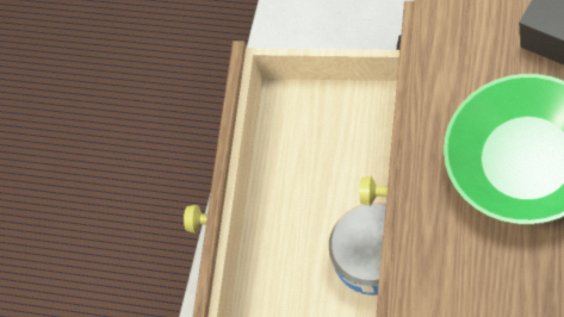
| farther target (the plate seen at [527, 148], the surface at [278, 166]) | the surface at [278, 166] |
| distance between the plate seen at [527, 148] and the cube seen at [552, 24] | 0.11 metres |
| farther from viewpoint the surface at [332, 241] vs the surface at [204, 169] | the surface at [204, 169] |
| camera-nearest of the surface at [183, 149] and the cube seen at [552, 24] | the cube seen at [552, 24] |
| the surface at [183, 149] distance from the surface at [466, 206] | 1.59 metres |
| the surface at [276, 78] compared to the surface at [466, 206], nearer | the surface at [466, 206] |
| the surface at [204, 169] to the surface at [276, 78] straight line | 1.27 metres |
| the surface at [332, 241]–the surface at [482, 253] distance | 0.20 metres |
